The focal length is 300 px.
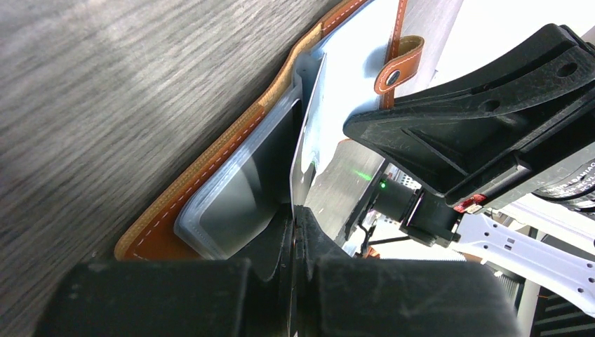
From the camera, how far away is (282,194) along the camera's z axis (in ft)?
0.45

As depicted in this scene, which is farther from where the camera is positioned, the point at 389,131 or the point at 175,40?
the point at 389,131

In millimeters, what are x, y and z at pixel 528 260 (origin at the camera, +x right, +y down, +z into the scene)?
(313, 124, 405)

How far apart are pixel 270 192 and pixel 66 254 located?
2.80 inches

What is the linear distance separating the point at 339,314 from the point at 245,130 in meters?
0.08

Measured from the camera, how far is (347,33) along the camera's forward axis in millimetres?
123

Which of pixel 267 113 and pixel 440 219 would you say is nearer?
pixel 267 113

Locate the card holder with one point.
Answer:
(210, 175)

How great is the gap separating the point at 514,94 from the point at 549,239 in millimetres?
700

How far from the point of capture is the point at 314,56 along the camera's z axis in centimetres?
11.3

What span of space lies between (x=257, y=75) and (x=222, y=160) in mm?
30

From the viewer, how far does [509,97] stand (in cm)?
15.2

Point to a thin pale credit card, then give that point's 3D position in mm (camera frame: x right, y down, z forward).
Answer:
(303,133), at (2, -15, 125)

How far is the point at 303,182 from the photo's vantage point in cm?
14.5

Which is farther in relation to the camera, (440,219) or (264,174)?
(440,219)

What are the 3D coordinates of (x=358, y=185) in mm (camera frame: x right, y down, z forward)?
(81, 22, 403)

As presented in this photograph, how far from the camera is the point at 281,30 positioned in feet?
0.32

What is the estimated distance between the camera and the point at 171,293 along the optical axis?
3.1 centimetres

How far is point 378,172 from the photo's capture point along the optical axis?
1.708ft
